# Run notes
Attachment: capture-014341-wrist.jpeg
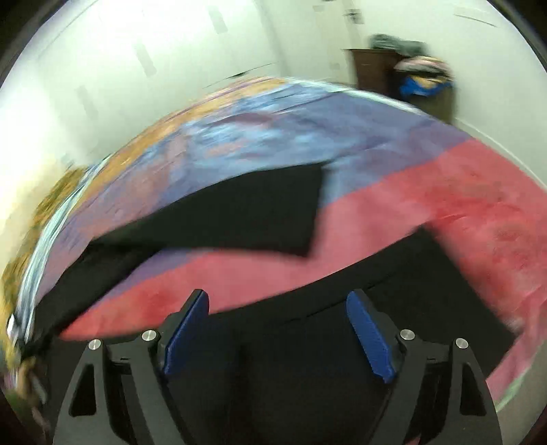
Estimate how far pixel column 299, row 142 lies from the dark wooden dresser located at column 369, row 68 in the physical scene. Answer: 158.3 centimeters
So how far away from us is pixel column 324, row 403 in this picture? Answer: 9.3 centimeters from the camera.
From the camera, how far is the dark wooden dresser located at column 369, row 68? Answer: It's 113.0 centimeters away.
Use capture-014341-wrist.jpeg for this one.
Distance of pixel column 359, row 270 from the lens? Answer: Depth: 14.7 centimeters.
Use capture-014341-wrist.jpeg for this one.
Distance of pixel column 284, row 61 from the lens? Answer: It's 183.7 centimeters away.
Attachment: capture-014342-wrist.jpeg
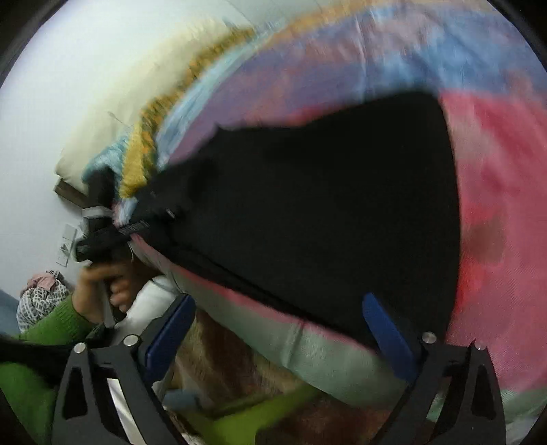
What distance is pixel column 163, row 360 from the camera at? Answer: 6.5 centimeters or so.
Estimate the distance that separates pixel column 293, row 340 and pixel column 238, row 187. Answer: Straight line: 16.4 centimeters.
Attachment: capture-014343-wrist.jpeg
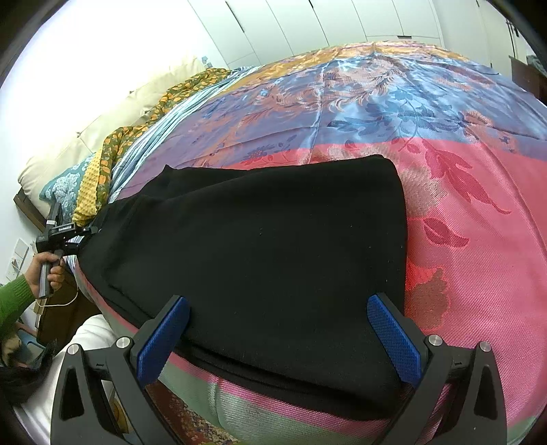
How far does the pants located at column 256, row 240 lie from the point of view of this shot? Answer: It's 14.9 centimeters away.
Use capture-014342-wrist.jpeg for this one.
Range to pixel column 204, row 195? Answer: Roughly 25.8 centimeters from the viewpoint.
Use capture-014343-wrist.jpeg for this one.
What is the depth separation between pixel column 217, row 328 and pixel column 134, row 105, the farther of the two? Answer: That's about 75.2 centimeters.
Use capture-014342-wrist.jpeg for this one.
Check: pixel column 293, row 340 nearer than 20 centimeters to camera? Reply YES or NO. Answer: YES
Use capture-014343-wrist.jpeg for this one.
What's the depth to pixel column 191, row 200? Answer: Maybe 20.9 centimeters.
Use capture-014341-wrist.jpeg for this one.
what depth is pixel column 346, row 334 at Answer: 11.9 centimeters.
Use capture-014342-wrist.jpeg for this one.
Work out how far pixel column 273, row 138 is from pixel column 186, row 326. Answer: Best guess: 20.4 centimeters.
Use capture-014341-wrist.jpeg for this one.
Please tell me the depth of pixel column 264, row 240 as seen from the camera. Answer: Looks like 19.5 centimeters.
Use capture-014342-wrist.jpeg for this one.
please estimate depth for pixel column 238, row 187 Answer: It's about 22.0 centimeters away.
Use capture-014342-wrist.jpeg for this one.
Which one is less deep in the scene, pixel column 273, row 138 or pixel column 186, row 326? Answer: Pretty sure it's pixel column 186, row 326.
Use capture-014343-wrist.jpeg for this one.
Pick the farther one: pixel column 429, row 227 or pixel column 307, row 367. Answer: It's pixel column 429, row 227.
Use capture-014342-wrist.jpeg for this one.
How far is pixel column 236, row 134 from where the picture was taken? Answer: Roughly 28.6 centimeters.
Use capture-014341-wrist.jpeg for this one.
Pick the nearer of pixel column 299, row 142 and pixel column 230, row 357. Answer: Pixel column 230, row 357, it seems.
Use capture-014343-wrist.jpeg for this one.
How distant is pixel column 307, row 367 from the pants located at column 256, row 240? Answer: Estimated: 9.3 centimeters.
